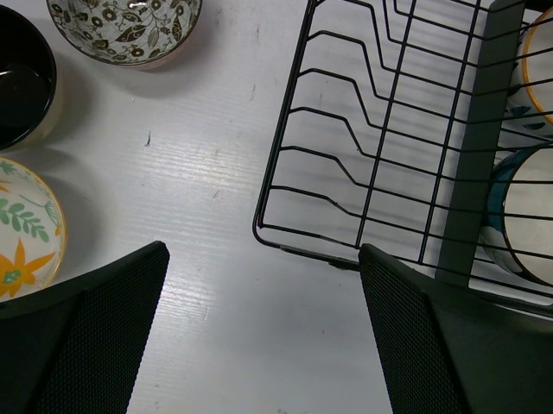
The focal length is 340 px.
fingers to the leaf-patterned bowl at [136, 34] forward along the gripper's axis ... 23.2 cm.
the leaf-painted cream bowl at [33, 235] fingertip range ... 25.1 cm.
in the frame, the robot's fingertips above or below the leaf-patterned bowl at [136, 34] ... Below.
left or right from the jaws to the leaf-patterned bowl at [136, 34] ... Left.
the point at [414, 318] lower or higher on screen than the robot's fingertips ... Lower.
